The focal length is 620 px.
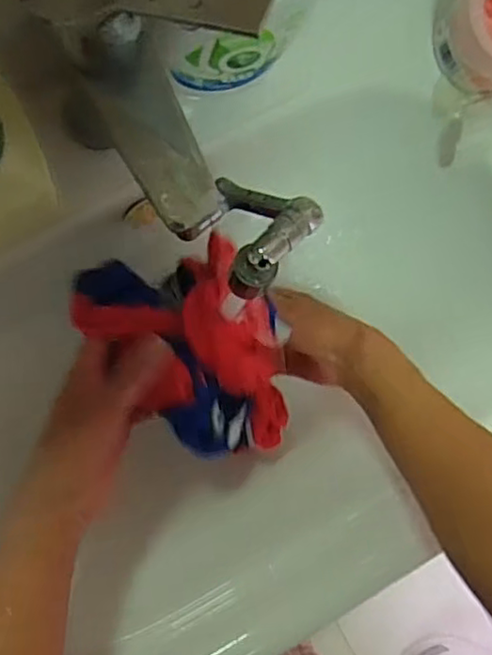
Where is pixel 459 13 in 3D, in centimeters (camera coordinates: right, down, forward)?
(15.0, -22.1, 48.7)

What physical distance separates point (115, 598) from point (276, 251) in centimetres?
33.9

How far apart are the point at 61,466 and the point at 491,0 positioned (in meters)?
0.435

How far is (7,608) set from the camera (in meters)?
0.325

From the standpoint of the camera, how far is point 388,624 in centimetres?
133.9

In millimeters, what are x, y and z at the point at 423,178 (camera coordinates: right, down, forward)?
(151, -127, 571)

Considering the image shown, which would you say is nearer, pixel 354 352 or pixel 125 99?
pixel 125 99

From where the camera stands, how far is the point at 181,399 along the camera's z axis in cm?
41.2

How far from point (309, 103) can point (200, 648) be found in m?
0.463

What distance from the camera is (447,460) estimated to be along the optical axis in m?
0.414

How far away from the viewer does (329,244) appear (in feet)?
2.042

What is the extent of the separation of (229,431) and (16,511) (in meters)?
0.174

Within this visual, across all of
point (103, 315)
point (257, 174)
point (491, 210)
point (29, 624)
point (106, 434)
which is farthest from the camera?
point (257, 174)

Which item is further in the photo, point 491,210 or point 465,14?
point 491,210

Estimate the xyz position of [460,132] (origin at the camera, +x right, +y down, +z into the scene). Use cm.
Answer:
(17.0, -15.4, 53.8)

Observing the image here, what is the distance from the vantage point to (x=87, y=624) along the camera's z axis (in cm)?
47.4

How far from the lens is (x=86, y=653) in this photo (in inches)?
18.13

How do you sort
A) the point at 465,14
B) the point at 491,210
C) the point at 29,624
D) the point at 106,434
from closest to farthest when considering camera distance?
the point at 29,624 → the point at 106,434 → the point at 465,14 → the point at 491,210

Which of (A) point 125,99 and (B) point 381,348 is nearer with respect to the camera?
(A) point 125,99

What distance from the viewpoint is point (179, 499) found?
0.551m

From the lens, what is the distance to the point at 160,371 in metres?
0.377

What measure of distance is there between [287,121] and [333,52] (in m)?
0.065

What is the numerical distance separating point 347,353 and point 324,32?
261mm
